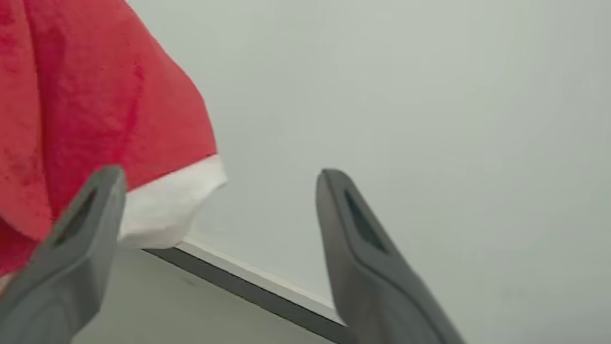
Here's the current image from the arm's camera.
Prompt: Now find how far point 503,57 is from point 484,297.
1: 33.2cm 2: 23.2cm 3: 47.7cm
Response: 1

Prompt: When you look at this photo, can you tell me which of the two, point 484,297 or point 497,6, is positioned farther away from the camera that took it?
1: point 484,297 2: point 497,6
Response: 1

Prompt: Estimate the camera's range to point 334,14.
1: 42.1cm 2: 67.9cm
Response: 2

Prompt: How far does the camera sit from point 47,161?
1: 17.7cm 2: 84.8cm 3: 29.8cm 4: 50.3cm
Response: 1

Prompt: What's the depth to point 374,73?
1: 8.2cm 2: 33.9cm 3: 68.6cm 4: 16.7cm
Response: 3

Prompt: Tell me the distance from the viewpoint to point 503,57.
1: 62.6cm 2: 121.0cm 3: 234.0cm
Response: 1

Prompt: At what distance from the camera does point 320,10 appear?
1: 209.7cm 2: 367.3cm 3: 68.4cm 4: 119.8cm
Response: 3

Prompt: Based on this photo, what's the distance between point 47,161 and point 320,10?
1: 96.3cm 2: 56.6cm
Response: 2

